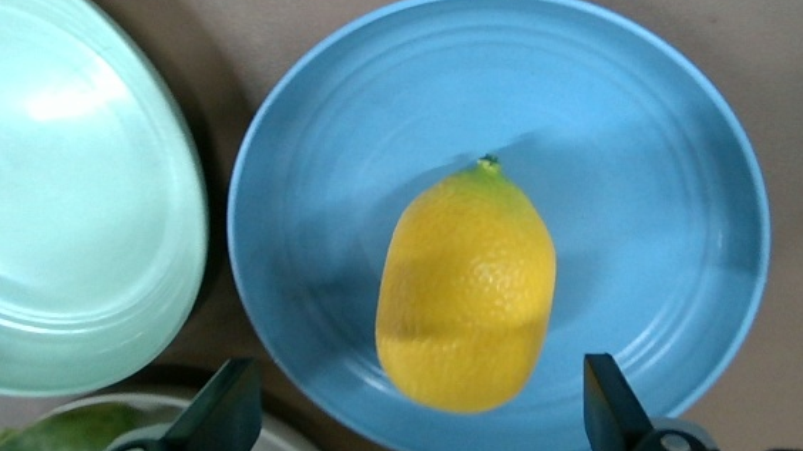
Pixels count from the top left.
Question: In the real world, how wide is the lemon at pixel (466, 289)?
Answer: 5.6 cm

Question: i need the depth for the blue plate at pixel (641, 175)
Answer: 19.7 cm

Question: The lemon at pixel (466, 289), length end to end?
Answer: 8.5 cm

